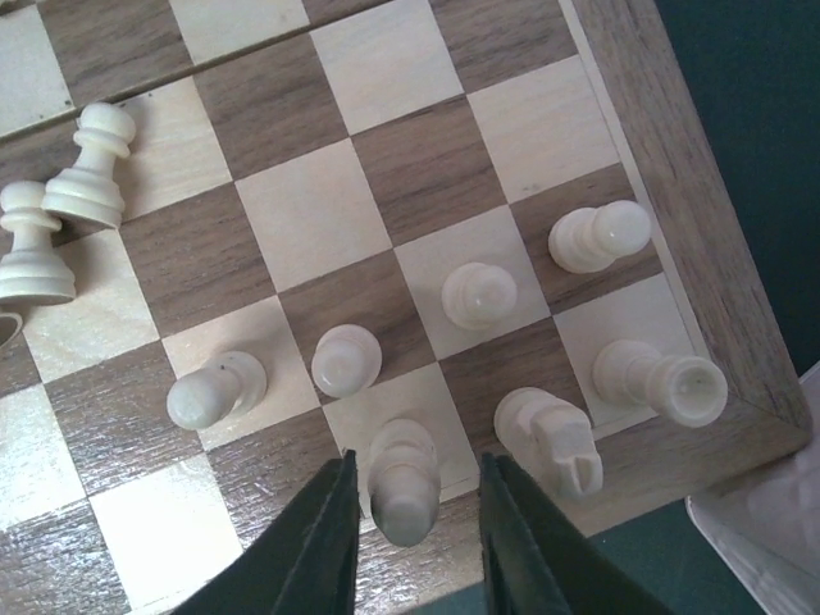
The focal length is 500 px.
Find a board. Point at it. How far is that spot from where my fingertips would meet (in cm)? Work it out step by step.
Where the fingertips would meet: pixel (419, 483), depth ≈ 9.6 cm
Board: pixel (311, 176), depth ≈ 12.3 cm
Ahead = object depth - fingertip depth = 12.3 - 9.6 = 2.7 cm
Right of the fingertips ≈ -2.6 cm
Down from the fingertips ≈ -6.6 cm
Total distance = sqrt(ahead^2 + right^2 + down^2) = sqrt(2.7^2 + (-2.6)^2 + (-6.6)^2) = 7.6 cm
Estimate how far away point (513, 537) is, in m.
0.065
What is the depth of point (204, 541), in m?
0.122
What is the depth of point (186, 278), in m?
0.122
